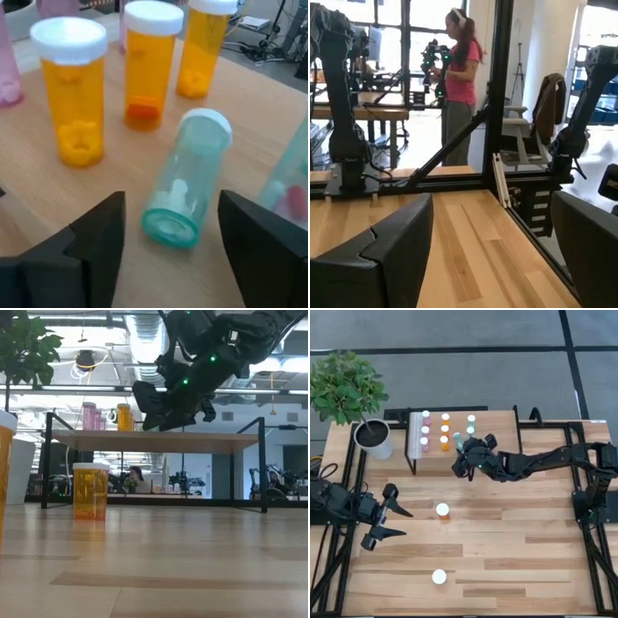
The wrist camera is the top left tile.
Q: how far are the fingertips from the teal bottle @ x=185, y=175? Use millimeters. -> 12 mm, roughly.
